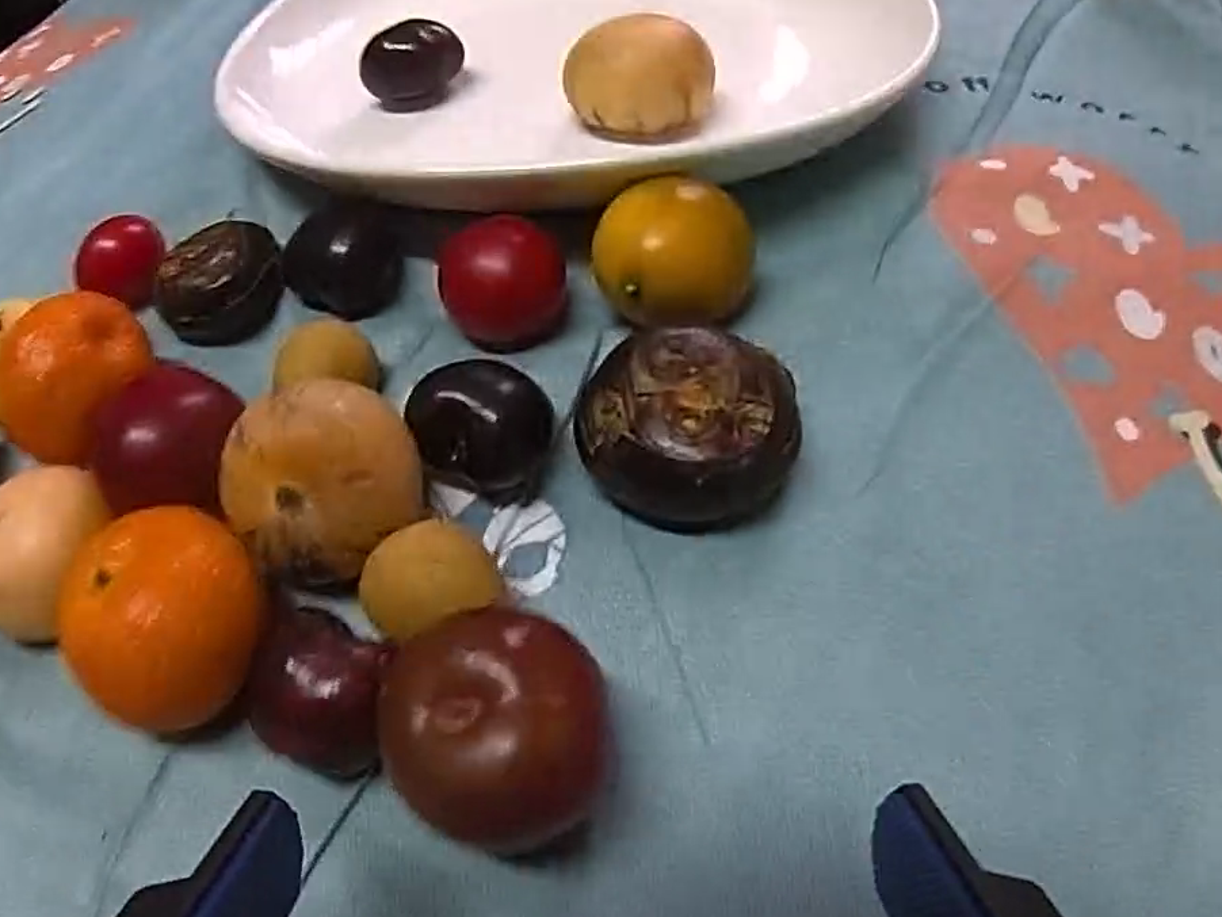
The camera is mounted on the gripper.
In the real world, how wide is the dark fruit at <491, 703> (centimeters)? Answer: Close to 3.6 centimetres.
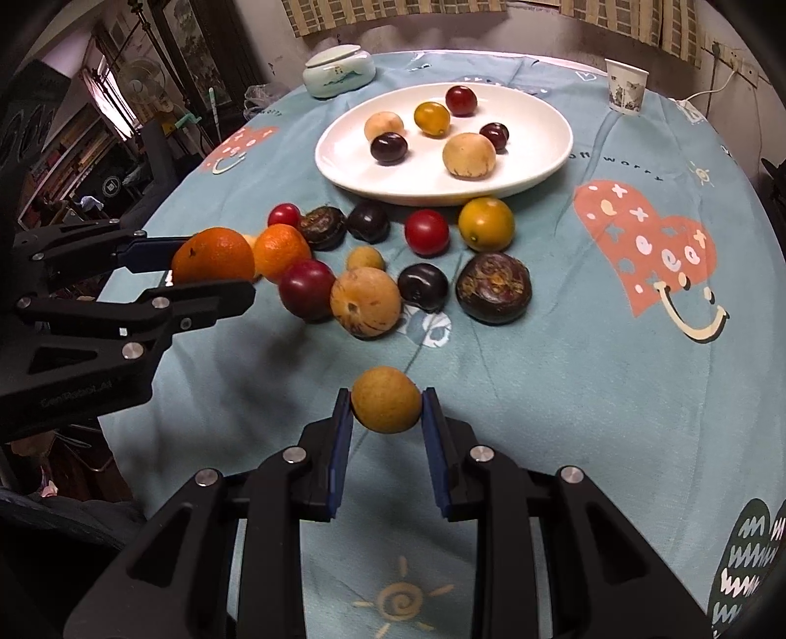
In the real world, how wide is the speckled tan fruit at <386, 400> (centimeters)? Answer: Close to 2.7 centimetres.
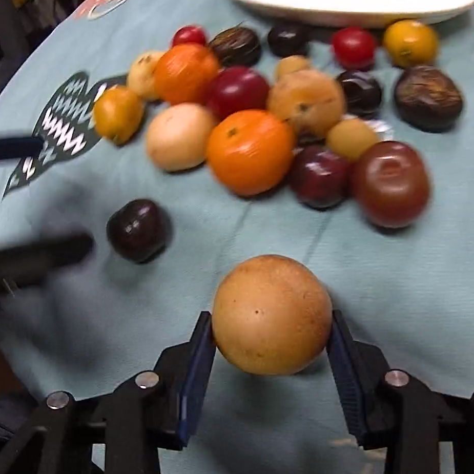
In the real world, how wide is the tan round fruit at <270, 308> (centimeters)? Answer: Close to 4.1 centimetres.
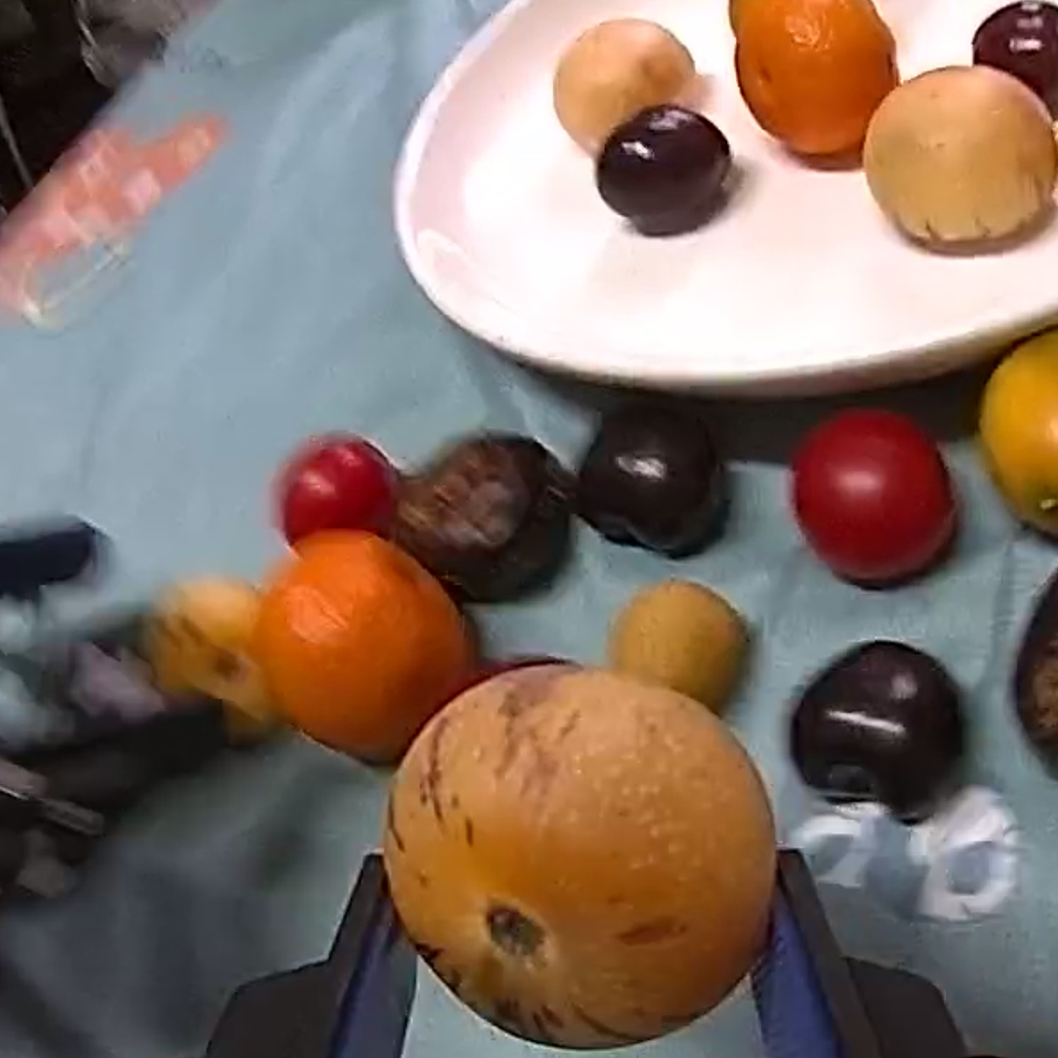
In the real world, how wide is the red tomato at <875, 502> (centimeters)? Answer: Close to 2.9 centimetres.
